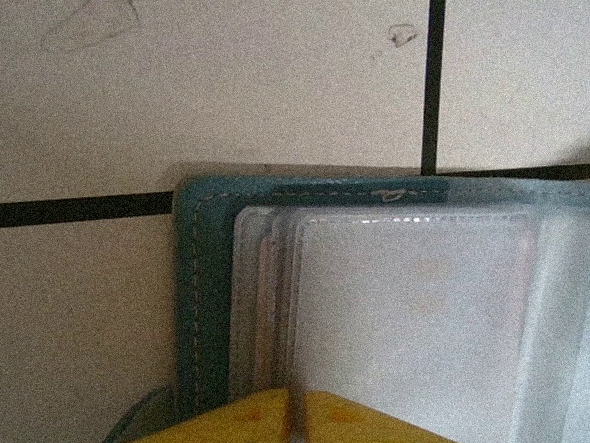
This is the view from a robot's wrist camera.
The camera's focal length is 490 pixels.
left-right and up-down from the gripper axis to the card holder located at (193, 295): Left 1.9cm and up 2.3cm
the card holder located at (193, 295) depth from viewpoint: 8.9cm
